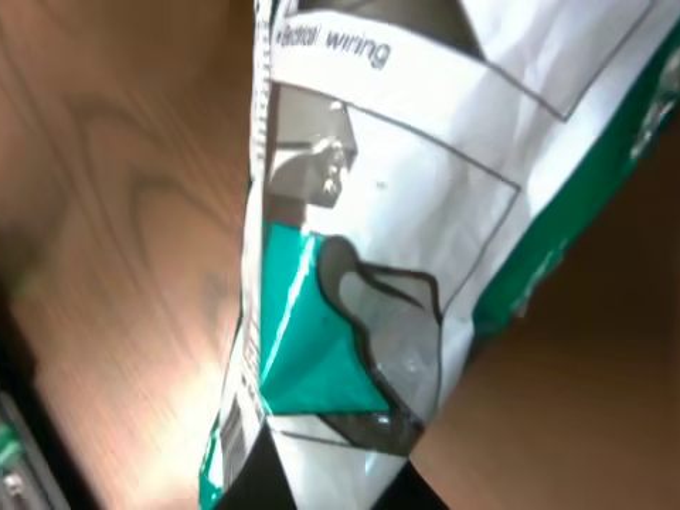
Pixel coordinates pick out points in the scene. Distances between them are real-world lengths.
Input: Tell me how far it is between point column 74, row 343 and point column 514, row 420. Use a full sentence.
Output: From point column 74, row 343 to point column 514, row 420 it is 319 millimeters.
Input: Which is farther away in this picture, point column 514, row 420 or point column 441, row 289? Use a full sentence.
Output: Of point column 514, row 420 and point column 441, row 289, the one with the larger depth is point column 514, row 420.
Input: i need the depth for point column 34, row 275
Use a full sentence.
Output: The depth of point column 34, row 275 is 364 millimeters.
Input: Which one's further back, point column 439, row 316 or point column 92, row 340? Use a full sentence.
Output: Given point column 439, row 316 and point column 92, row 340, the farther one from the lens is point column 92, row 340.
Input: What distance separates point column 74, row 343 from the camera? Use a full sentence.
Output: The depth of point column 74, row 343 is 345 millimeters.
